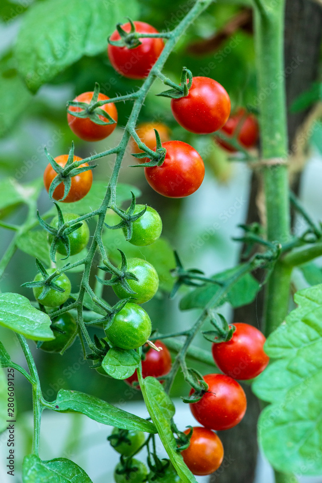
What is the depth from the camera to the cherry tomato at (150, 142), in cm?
71.3
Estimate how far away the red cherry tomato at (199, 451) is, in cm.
57.1
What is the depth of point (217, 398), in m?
0.578
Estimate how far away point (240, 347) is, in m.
0.588
